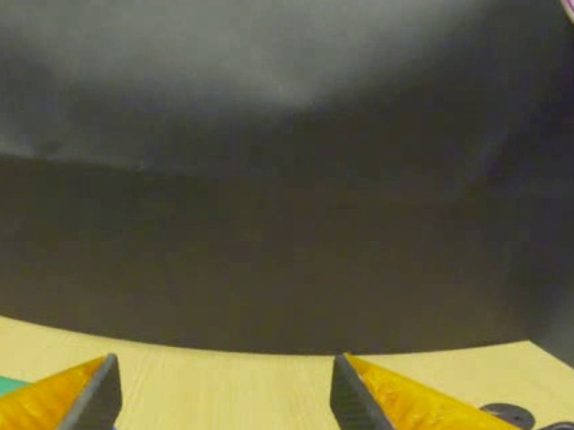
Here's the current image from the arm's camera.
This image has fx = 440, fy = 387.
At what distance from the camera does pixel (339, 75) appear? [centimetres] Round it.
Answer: 29 centimetres, roughly.
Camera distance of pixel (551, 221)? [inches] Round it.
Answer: 14 inches, roughly.
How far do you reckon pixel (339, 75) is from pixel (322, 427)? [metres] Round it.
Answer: Estimated: 0.29 metres.
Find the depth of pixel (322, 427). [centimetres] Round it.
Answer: Around 27 centimetres.
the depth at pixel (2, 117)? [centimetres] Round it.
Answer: That's 26 centimetres.
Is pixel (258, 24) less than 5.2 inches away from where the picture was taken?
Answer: no
